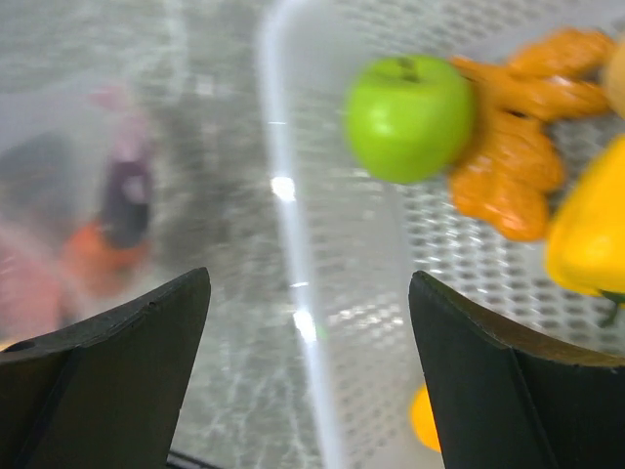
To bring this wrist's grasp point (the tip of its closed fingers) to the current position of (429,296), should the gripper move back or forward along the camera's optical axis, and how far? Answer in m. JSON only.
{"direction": "back", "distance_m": 0.029}

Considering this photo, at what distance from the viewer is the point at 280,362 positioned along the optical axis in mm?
377

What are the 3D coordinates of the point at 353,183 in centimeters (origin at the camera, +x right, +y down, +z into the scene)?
(2.3, -3.5, 27.1)

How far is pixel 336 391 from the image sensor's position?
236 millimetres

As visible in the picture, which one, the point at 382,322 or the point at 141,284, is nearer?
the point at 382,322

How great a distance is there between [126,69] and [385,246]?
377mm

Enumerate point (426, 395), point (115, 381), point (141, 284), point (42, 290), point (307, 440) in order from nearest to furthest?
point (115, 381)
point (426, 395)
point (307, 440)
point (141, 284)
point (42, 290)

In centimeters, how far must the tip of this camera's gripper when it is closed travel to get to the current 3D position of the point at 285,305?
22.6

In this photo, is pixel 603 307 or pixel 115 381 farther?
pixel 603 307

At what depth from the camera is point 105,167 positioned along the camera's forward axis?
0.48 m

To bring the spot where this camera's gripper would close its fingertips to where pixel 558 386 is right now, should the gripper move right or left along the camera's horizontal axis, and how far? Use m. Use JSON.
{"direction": "right", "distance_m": 0.039}

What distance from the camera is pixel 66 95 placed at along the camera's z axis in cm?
50.8

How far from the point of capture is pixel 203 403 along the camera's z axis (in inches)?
17.07

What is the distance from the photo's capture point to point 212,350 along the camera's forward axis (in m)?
0.42

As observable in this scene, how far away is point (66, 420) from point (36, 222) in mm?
630

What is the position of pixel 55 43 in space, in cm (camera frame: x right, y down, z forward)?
(-35.8, -25.5, 51.2)

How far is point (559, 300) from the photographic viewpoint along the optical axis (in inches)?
9.97

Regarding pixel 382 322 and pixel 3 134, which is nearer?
pixel 382 322

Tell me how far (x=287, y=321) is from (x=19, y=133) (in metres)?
0.53

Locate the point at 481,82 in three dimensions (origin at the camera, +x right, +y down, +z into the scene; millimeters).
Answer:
(105, -98, 248)

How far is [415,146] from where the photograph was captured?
0.731ft

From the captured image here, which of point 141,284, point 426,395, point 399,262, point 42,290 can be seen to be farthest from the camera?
point 42,290

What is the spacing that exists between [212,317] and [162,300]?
32.2 centimetres

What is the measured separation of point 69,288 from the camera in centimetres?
52.7

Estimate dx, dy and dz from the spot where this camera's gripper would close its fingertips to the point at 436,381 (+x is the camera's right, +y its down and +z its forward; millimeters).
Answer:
(40, 26, -36)

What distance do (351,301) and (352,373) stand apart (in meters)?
0.05

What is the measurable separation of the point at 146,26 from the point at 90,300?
1.156 feet
